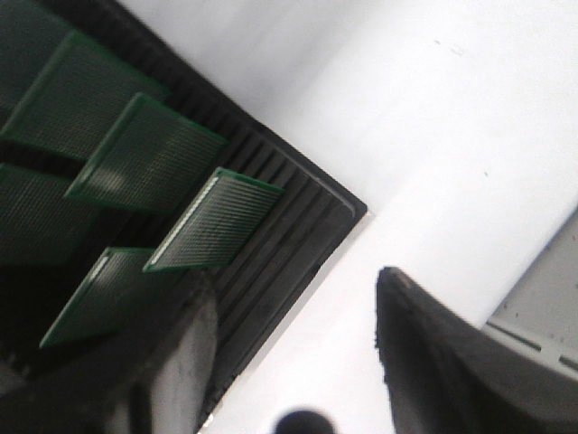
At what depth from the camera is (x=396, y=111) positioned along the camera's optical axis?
0.30 metres

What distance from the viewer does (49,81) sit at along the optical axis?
215 millimetres

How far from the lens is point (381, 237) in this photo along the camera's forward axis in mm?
299

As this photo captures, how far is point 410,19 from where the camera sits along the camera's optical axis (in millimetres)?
301

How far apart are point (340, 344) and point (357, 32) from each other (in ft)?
0.69

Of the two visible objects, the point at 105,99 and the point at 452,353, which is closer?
the point at 452,353

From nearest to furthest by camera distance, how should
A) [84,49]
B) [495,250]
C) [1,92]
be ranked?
[84,49] → [1,92] → [495,250]

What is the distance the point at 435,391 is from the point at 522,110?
261mm

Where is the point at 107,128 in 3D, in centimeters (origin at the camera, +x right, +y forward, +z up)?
(-10.5, 25.7, 3.9)

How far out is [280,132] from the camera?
0.30m

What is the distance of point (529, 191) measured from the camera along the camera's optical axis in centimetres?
29.3

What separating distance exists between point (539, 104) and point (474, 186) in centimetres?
6.8

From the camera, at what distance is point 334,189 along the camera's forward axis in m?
0.28

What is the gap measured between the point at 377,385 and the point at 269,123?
0.19 m

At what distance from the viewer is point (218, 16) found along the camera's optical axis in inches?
12.24

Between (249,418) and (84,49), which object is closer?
(84,49)

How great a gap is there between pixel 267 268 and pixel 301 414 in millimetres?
108

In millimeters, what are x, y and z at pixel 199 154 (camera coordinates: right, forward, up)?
(-54, 264, 25)

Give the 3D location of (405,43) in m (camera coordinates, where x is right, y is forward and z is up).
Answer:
(0.078, 0.300, 0.103)

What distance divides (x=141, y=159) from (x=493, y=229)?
22.4cm

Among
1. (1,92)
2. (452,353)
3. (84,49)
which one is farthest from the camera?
(1,92)

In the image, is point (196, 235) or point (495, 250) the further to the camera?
point (495, 250)

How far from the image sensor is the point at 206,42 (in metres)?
0.31
